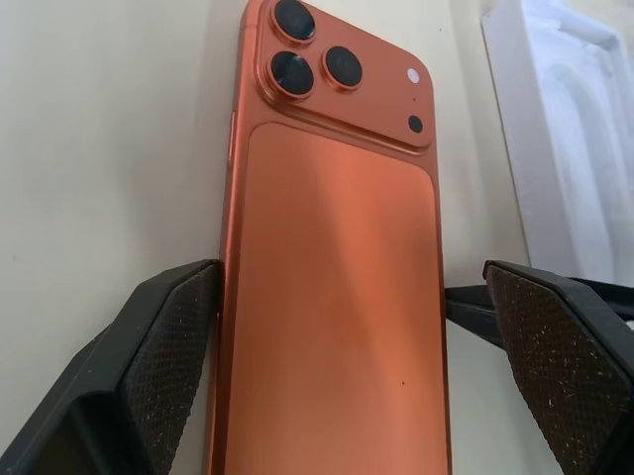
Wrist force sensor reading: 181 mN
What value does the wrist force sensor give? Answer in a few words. 181 mN
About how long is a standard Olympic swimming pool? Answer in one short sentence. An Olympic swimming pool is 50 metres long.
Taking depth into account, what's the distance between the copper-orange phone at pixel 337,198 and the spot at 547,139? About 121 mm.
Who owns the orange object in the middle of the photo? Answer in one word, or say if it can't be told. Unknown
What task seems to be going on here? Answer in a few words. Gripping or picking up a phone
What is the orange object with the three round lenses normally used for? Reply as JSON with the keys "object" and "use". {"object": "smartphone", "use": "making calls, sending messages and taking photos"}
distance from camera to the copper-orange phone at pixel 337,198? Estimated at 110 mm.
